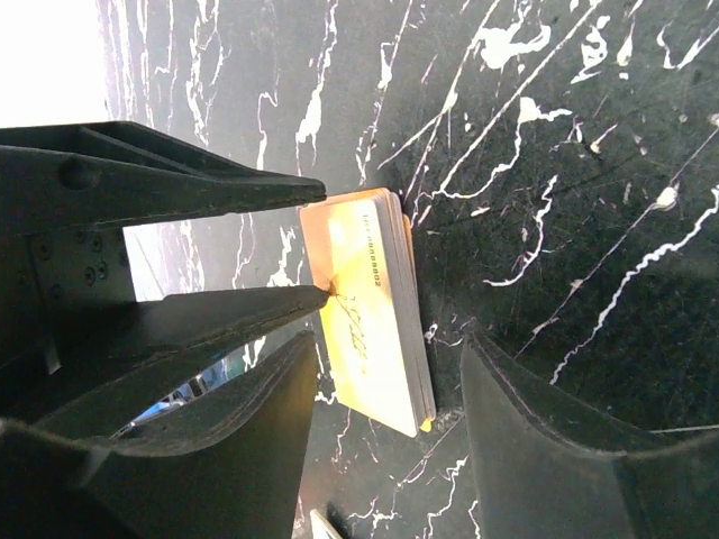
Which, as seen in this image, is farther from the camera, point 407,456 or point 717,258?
point 407,456

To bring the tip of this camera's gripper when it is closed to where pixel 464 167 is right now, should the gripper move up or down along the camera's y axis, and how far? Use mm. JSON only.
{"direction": "up", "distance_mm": 50}

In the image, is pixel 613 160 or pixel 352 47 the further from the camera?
pixel 352 47

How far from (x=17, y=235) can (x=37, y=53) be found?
0.48 meters

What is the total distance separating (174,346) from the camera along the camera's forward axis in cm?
15.6

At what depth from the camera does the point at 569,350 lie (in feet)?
0.41

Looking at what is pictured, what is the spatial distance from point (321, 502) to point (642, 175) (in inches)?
10.91

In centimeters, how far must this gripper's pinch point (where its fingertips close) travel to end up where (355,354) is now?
4.7

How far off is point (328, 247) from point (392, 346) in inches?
1.85

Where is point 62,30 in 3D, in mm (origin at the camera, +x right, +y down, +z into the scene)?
(-284, -229, 487)

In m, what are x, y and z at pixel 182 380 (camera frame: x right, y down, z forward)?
(-0.057, 0.036, 0.160)

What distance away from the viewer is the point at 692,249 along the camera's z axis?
0.09 m

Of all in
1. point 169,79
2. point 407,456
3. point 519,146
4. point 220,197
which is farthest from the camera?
point 169,79

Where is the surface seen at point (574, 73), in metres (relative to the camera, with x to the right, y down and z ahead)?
(0.048, -0.044, 0.106)

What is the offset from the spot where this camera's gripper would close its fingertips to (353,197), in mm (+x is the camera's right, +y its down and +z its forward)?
(-11, -46, 23)

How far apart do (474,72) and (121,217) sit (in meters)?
0.10

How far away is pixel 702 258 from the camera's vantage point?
93mm

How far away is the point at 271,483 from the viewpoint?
95 millimetres

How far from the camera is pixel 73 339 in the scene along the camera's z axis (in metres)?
0.17

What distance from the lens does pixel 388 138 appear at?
0.17 m

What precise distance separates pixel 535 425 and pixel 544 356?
2.44 inches

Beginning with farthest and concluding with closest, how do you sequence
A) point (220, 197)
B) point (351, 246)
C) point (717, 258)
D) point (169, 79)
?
point (169, 79), point (351, 246), point (220, 197), point (717, 258)

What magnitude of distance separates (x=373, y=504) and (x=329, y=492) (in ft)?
0.17

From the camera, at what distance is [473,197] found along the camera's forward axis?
14.0cm

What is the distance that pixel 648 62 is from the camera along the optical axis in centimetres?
9.3

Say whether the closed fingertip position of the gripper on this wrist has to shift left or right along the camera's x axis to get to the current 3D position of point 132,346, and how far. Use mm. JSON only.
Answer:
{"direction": "left", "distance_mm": 80}

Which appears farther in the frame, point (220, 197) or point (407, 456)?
point (407, 456)
